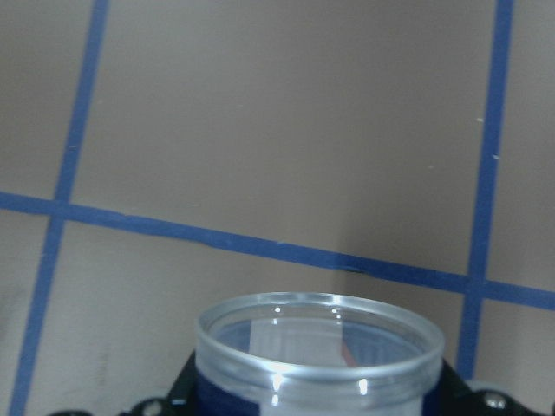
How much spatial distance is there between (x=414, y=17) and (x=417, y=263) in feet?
0.470

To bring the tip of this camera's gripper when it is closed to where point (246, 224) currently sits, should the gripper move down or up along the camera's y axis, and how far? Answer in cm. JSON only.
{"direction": "up", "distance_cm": 4.9}

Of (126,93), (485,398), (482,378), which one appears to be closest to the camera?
(485,398)

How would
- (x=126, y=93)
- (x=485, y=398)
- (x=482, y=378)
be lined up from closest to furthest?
(x=485, y=398), (x=482, y=378), (x=126, y=93)

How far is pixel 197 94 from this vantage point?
9.40 inches

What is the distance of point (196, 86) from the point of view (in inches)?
9.42

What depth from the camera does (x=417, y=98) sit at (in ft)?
0.759

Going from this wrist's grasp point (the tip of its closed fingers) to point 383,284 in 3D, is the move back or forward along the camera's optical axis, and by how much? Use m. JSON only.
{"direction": "forward", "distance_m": 0.063}

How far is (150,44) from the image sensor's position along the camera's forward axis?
0.797 ft

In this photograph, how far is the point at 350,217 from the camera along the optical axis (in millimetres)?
227

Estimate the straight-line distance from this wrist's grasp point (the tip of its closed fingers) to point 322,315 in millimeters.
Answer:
34

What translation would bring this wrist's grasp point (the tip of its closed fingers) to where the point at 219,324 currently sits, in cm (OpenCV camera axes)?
(-3.7, -1.0, 0.7)

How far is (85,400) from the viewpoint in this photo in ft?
0.740

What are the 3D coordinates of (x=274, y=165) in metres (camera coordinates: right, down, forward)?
(-0.005, -0.023, 0.232)

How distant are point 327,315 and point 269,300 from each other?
0.029 metres

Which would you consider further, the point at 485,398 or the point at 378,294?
the point at 378,294

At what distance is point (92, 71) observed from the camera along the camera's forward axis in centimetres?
24.4

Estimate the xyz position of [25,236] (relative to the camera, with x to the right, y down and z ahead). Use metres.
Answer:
(-0.152, 0.018, 0.237)

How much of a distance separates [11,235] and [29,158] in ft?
0.155

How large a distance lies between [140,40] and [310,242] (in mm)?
159

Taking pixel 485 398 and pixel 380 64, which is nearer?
pixel 485 398

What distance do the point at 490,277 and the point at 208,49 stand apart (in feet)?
0.683

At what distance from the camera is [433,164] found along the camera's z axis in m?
0.227

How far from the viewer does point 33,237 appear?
0.236 metres

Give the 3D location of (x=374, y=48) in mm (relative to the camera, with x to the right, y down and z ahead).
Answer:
(54, -92, 235)

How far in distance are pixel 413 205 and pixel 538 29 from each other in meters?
0.127
